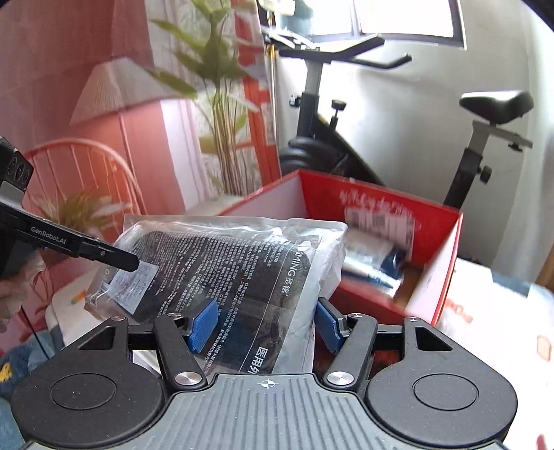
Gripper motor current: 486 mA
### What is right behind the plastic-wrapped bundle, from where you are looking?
An open red box is right behind the bundle.

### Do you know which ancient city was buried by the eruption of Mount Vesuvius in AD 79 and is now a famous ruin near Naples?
Pompeii

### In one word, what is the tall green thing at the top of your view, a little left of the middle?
Plant

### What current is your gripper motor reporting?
My gripper motor is reporting 486 mA.

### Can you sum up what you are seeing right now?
My blue-tipped gripper is in front of a dark grey bundle in clear plastic, with an open red box behind it and an exercise bike, a plant and a lamp in the background.

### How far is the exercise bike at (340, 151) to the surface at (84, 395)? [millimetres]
924 millimetres

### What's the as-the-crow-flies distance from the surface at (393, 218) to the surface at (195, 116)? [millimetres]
536 millimetres

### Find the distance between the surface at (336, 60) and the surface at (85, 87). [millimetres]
568 millimetres

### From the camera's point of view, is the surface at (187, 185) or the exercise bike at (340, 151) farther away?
the exercise bike at (340, 151)

